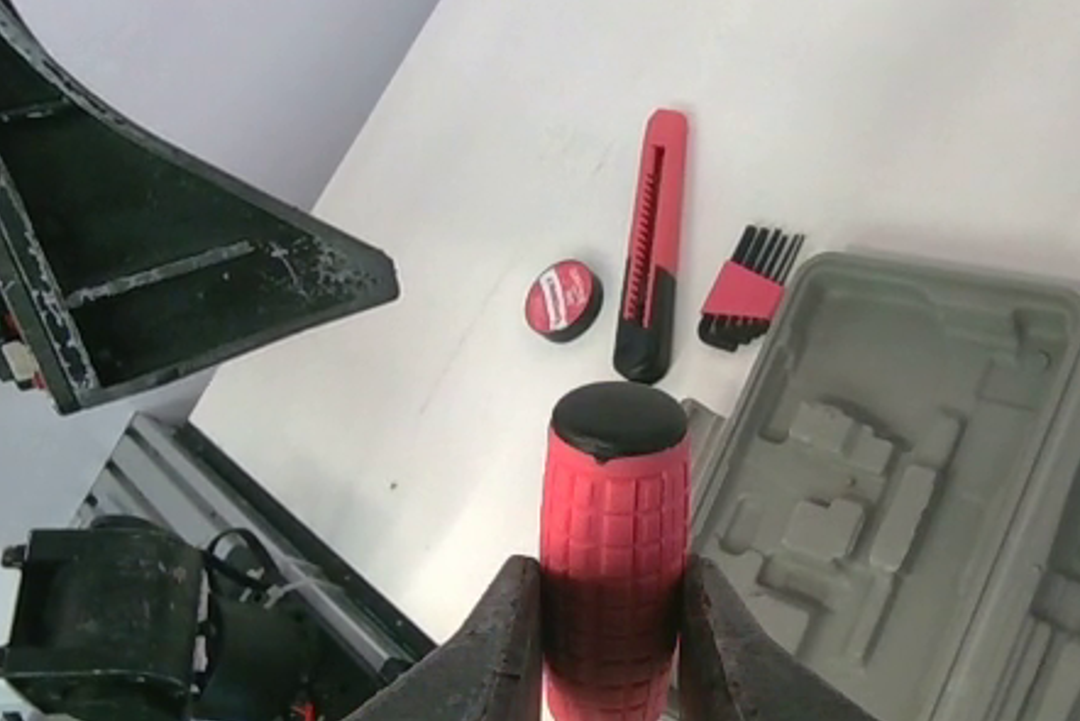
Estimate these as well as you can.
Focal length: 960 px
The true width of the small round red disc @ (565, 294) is four centimetres.
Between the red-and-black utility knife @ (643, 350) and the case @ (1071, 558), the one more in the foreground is the case.
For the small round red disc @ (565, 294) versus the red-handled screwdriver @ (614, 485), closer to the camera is the red-handled screwdriver.
